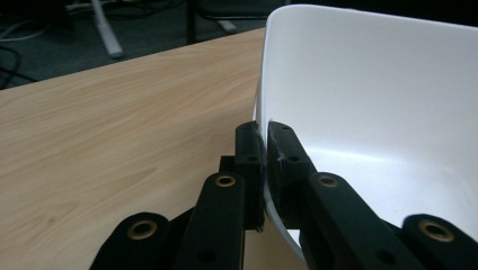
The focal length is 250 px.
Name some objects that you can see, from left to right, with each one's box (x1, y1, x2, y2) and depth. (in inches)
white metal table leg: [91, 0, 123, 58]; 53.2 in
white metal table leg: [216, 20, 238, 34]; 64.4 in

